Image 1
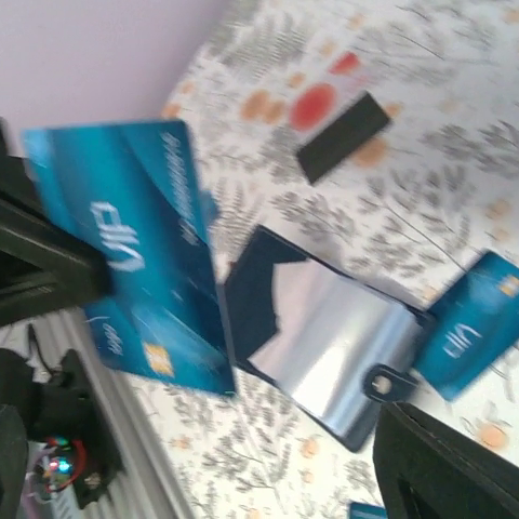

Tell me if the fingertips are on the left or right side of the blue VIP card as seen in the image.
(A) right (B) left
A
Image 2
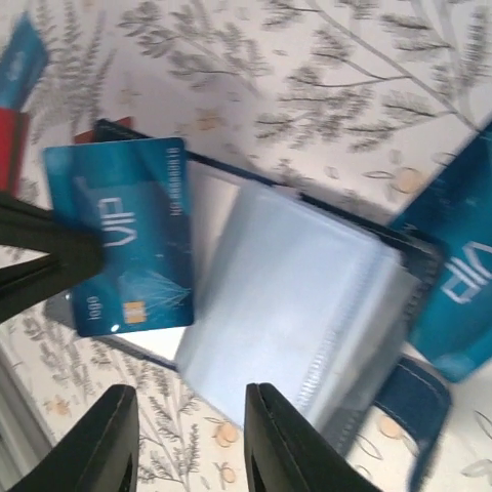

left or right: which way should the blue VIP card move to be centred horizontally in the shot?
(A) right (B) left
A
